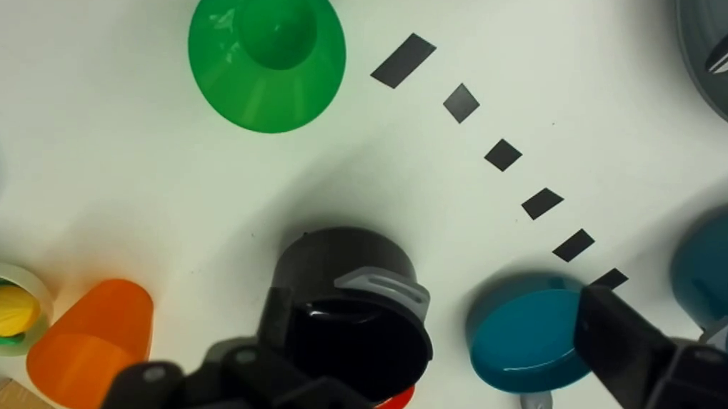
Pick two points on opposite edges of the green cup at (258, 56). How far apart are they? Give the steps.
Physical span ≈ 7.7 cm
Opposite edges: (188, 56), (346, 56)
Span in the image = 346 − 188 = 158 px
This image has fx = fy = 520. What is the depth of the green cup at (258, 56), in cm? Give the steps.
Distance from the camera = focal length × physical span / span in the image = 520 × 7.7 / 158 = 25.3 cm
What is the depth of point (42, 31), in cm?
31.7
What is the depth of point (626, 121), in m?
0.350
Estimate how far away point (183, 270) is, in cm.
40.9
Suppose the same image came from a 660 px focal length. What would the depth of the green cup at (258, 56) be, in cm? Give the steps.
Distance from the camera = focal length × physical span / span in the image = 660 × 7.7 / 158 = 32.2 cm
